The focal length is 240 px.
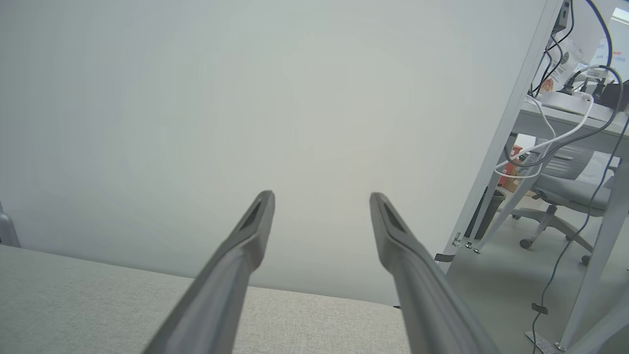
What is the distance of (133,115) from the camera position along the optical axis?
0.45 metres

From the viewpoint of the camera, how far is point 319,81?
1.408ft

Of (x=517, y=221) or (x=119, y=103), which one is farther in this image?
(x=517, y=221)

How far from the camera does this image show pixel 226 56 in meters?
0.42

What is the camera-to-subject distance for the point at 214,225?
20.73 inches

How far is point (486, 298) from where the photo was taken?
1205 millimetres

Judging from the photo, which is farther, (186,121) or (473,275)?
(473,275)

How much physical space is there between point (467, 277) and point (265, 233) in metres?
1.64

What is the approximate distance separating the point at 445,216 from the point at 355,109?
11.83 inches

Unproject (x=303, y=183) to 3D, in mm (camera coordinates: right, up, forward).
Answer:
(-20, -15, 493)

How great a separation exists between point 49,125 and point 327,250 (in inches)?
24.19

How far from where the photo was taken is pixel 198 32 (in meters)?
0.40

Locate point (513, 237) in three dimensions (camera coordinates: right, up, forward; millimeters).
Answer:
(1596, -484, 1871)

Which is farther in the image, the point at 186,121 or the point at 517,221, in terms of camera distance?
the point at 517,221

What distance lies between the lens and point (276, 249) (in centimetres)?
54.0

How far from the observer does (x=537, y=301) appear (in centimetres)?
122.6

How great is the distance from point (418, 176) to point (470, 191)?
0.12m
